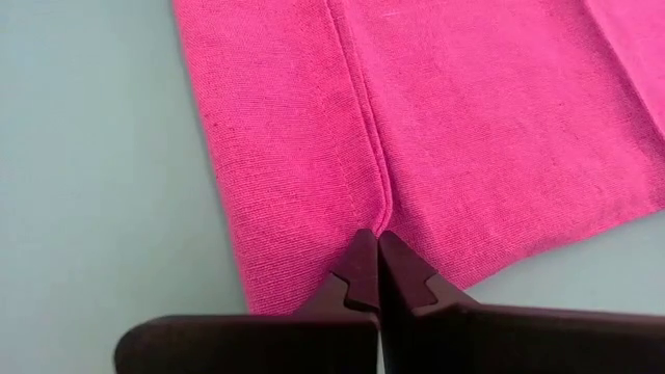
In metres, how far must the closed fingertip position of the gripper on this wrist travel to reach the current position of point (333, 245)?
0.015

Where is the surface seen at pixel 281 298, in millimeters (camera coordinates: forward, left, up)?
(113, 19, -37)

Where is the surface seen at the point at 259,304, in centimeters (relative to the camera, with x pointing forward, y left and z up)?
(11.2, 2.6, -3.9)

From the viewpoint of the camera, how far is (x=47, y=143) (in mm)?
121

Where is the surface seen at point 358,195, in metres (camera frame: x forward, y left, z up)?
(0.126, -0.009, -0.003)

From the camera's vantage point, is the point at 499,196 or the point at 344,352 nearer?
the point at 344,352

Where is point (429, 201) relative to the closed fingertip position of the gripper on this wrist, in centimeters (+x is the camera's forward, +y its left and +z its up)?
(1.8, -2.5, 1.4)

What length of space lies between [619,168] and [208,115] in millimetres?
176

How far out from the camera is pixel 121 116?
12.8cm

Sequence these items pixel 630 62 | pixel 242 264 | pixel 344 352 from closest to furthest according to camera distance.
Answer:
1. pixel 344 352
2. pixel 242 264
3. pixel 630 62

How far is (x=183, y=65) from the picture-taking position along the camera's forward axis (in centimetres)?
13.7

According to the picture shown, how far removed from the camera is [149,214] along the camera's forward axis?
0.123 metres

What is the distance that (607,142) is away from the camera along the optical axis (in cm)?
14.9

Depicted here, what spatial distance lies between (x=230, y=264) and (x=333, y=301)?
74mm

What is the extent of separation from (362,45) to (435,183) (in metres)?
0.067

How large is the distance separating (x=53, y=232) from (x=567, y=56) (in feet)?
0.750

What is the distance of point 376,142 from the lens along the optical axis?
13.1cm

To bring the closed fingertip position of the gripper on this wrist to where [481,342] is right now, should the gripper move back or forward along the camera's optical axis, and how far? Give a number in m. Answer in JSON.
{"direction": "back", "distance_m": 0.070}

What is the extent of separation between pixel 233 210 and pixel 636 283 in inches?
6.97

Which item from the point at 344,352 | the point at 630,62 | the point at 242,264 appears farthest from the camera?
the point at 630,62

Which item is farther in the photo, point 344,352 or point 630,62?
point 630,62

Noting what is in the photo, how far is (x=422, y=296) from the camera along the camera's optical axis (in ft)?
0.209

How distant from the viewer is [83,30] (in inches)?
5.21

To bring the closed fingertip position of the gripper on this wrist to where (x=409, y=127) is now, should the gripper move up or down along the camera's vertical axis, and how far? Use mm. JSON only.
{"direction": "up", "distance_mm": 44}

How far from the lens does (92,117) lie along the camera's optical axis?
0.414 ft

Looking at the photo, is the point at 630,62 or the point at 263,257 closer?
the point at 263,257

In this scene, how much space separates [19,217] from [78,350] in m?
0.050
